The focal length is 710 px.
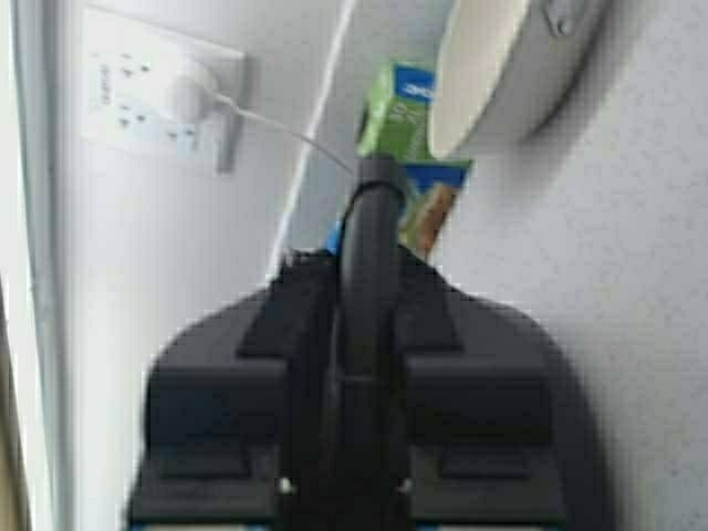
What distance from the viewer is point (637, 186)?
18.2 cm

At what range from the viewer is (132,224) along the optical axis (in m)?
0.589

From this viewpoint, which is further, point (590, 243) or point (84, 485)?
point (84, 485)

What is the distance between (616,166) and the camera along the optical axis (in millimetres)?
196

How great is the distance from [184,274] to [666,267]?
1.735 ft

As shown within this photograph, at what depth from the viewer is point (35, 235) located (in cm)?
59.9

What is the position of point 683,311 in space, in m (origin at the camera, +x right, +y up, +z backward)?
(0.063, -0.014, -0.150)

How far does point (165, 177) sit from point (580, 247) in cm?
41.3

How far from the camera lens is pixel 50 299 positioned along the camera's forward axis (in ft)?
2.194

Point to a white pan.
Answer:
(509, 66)

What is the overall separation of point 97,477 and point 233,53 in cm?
71.2

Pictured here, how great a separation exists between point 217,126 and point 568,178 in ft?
1.108

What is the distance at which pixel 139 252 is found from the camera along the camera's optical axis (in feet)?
2.014

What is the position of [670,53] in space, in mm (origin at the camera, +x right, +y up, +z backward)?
(73, 49, -182)

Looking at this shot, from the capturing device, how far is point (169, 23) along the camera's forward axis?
17.78 inches

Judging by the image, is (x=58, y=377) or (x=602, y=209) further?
(x=58, y=377)

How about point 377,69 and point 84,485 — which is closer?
point 377,69

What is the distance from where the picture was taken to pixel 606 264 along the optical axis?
18.8 cm
